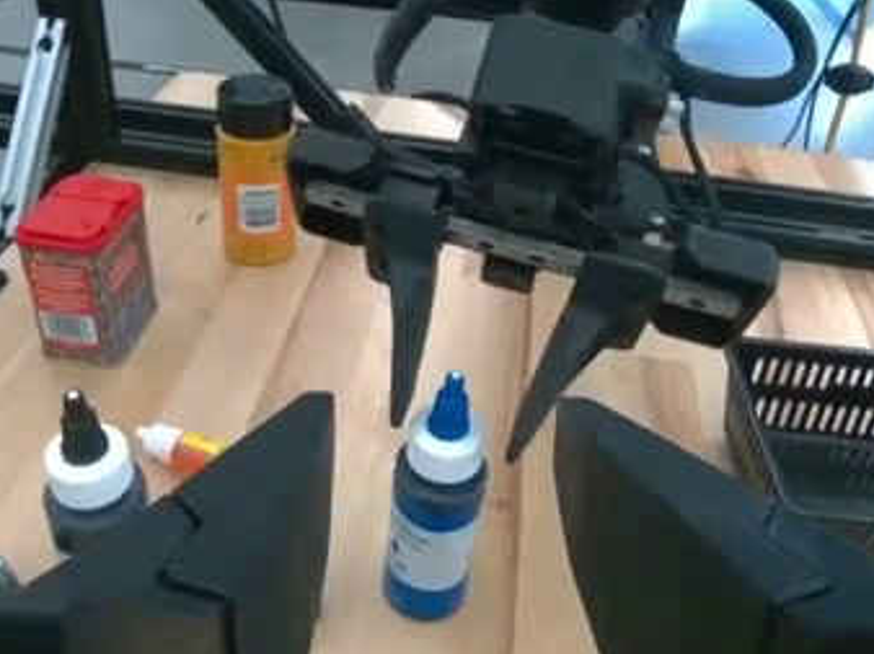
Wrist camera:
From this photo, how wide is the bottle (mm)? Roughly is fine.
Answer: 32 mm
How far is the bottle from where the picture was taken (mm)? Roughly is fine.
Answer: 299 mm
